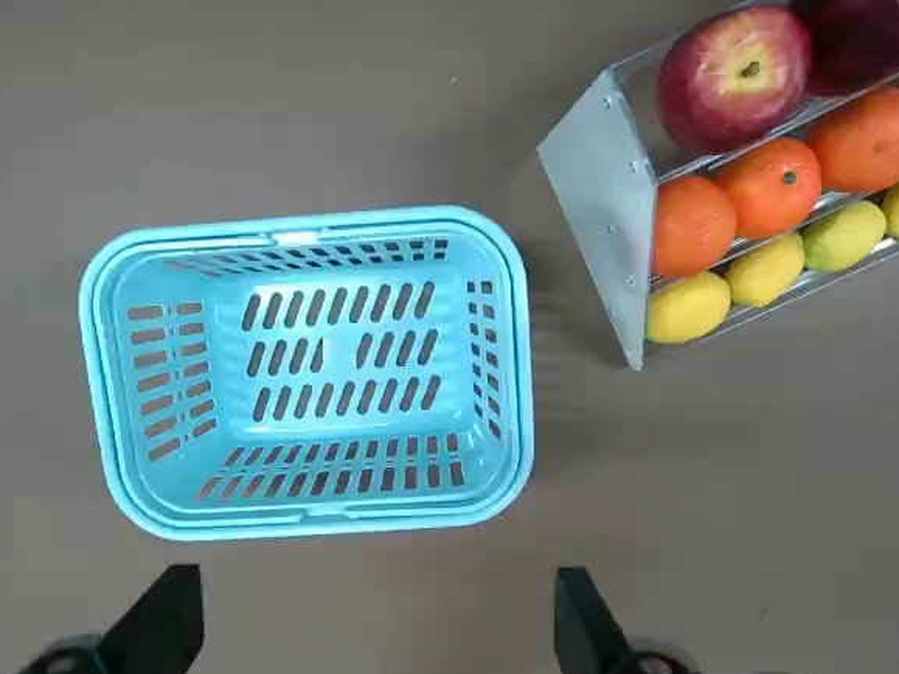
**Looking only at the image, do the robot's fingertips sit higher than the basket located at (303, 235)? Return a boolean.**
False

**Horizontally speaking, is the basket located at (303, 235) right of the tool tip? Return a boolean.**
False

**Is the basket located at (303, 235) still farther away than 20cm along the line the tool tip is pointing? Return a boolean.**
True

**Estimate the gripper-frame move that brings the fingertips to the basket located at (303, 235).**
7.5cm left; 11.9cm up; 28.8cm forward

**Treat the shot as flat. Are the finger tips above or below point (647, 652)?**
Above

